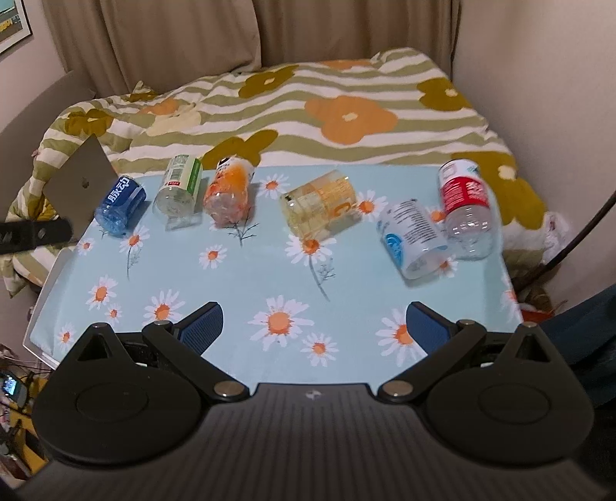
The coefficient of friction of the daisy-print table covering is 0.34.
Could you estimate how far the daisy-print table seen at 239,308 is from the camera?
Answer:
0.313 m.
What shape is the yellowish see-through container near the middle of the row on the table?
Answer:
Cylindrical
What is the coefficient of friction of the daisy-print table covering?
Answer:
The coefficient of friction of the daisy-print table covering is 0.34.
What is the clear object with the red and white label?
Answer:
It is a clear plastic bottle, lying on its side or standing with its label facing the camera.
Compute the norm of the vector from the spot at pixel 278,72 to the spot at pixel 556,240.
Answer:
1.219 m.
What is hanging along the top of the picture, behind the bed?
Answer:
Brown curtains
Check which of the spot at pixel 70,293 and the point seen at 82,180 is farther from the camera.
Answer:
The point seen at 82,180.
